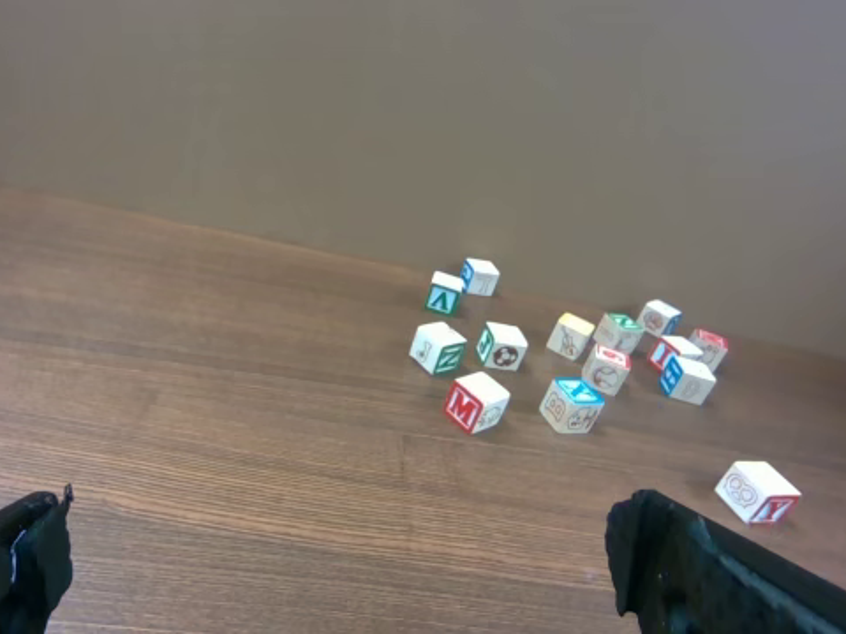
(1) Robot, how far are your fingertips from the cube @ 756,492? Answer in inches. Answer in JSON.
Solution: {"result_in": 16.1}
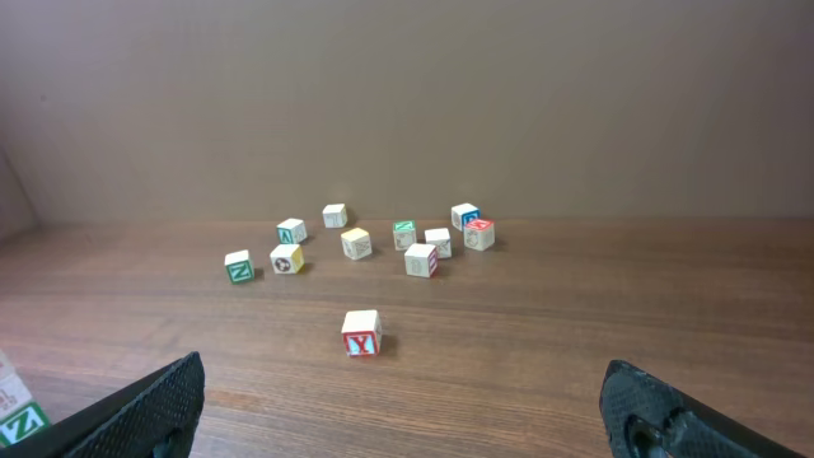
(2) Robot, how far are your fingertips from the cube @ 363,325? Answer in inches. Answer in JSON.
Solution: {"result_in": 11.6}
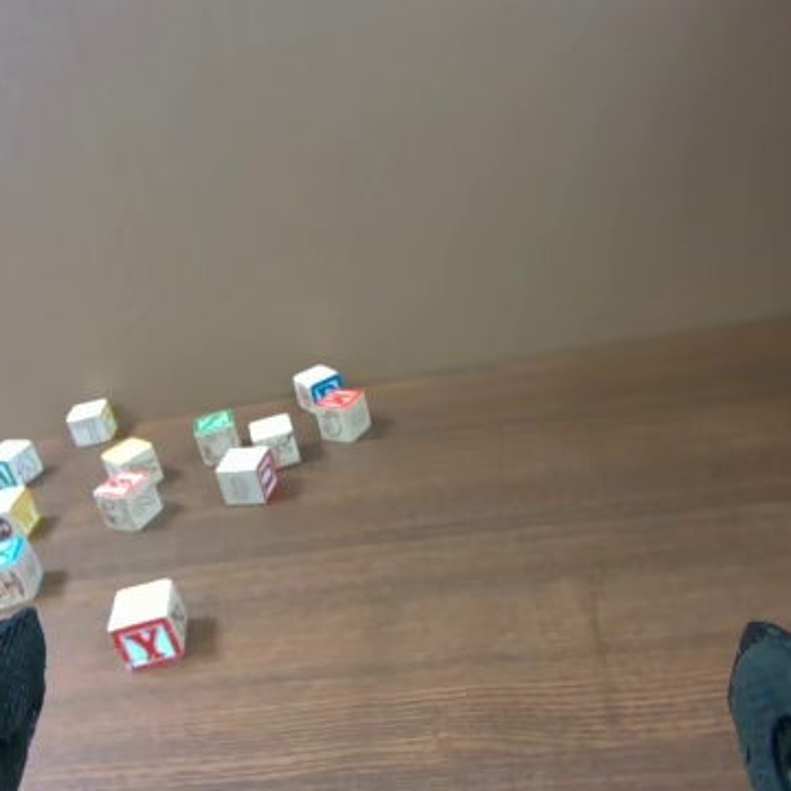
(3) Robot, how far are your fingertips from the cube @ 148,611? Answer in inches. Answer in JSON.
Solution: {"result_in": 12.1}
